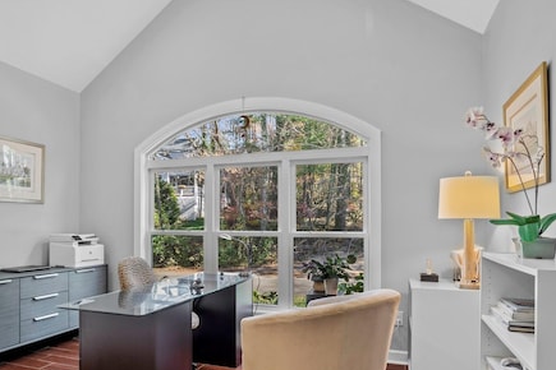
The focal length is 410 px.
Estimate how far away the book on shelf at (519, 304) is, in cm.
163.8
